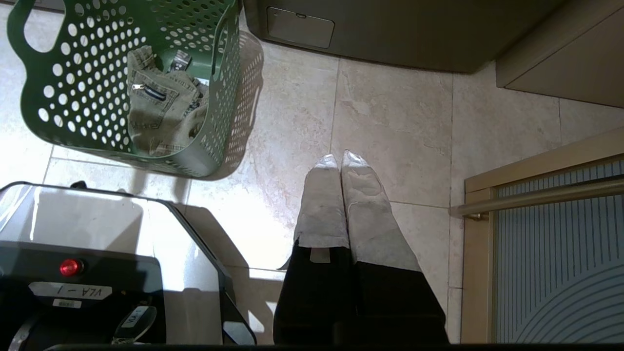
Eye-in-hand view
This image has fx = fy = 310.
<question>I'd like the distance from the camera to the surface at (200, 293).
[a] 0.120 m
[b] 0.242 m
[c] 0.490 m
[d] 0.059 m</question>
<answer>c</answer>
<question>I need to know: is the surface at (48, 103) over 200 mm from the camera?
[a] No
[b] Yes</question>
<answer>b</answer>
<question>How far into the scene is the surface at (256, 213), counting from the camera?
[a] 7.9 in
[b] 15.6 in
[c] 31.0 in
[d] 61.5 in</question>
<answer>c</answer>
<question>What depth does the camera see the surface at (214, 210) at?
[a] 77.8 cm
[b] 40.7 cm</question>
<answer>a</answer>
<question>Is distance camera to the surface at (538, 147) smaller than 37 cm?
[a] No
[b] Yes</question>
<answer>a</answer>
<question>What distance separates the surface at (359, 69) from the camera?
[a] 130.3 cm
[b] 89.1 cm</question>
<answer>b</answer>
